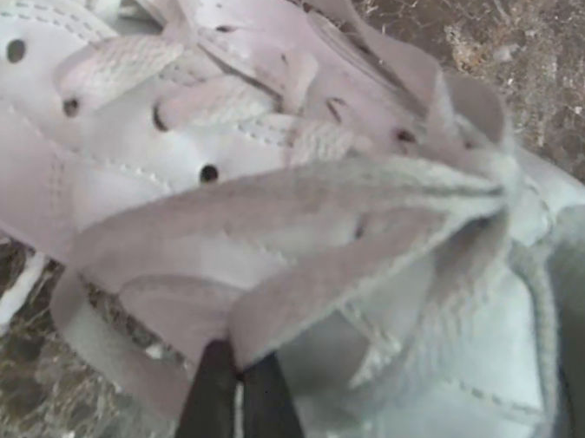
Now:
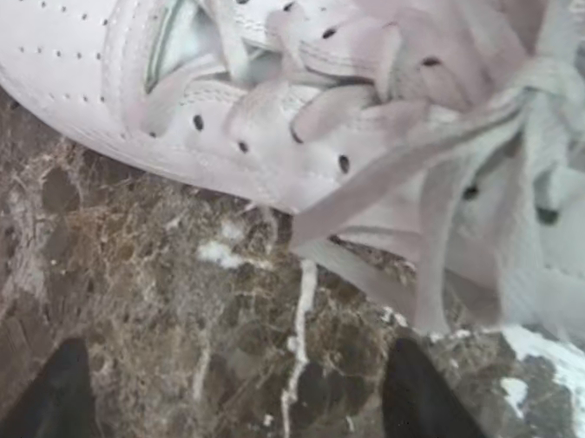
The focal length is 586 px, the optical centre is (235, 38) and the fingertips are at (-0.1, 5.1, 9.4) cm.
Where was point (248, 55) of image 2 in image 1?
[120, 4]
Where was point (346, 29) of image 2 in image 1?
[246, 34]
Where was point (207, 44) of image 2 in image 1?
out of view
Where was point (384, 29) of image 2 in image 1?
[293, 52]
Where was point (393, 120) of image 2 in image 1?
[307, 139]
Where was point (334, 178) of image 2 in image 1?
[186, 188]
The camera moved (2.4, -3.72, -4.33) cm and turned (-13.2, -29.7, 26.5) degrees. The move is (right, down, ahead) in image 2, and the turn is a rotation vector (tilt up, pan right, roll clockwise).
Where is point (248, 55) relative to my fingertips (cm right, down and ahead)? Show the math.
In image 1: (120, 4)
Lens distortion: small
Without the rotation = (120, 4) rotated by (13.2, 29.7, -26.5) degrees = (386, -151)
Parallax in y = -151 − 55 = -206 px
Pixels from centre = -151 − 38 = -189 px
Depth = (focal length × move down − pixels from centre × move ahead) ÷ parallax = (586 × (-3.72) − (-189) × (-4.33)) ÷ (-206) = (-2179.92 − 818.37) ÷ (-206) = -2998.29 ÷ (-206) = 14.6 cm
Right of the camera = (x − centre x) × depth ÷ focal length = (248 − 235) × 14.6 ÷ 586 = 0.3 cm
Down from the camera = (y − centre y) × depth ÷ focal length = (55 − 38) × 14.6 ÷ 586 = 0.4 cm
From the fingertips = (right, down, depth) − fingertips = (0.3, 0.4, 14.6) − (-0.1, 5.1, 9.4) = (0.4, -4.7, 5.2) cm
Between the fingers? no
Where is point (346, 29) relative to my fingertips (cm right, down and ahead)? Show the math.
In image 1: (246, 34)
Lens distortion: small
Without the rotation = (246, 34) rotated by (13.2, 29.7, -26.5) degrees = (539, -199)
Parallax in y = -199 − 29 = -228 px
Pixels from centre = -199 − 38 = -237 px
Depth = (focal length × move down − pixels from centre × move ahead) ÷ parallax = (586 × (-3.72) − (-237) × (-4.33)) ÷ (-228) = (-2179.92 − 1026.21) ÷ (-228) = -3206.13 ÷ (-228) = 14.1 cm
Right of the camera = (x − centre x) × depth ÷ focal length = (346 − 235) × 14.1 ÷ 586 = 2.7 cm
Down from the camera = (y − centre y) × depth ÷ focal length = (29 − 38) × 14.1 ÷ 586 = -0.2 cm
From the fingertips = (right, down, depth) − fingertips = (2.7, -0.2, 14.1) − (-0.1, 5.1, 9.4) = (2.8, -5.3, 4.7) cm
Between the fingers? no
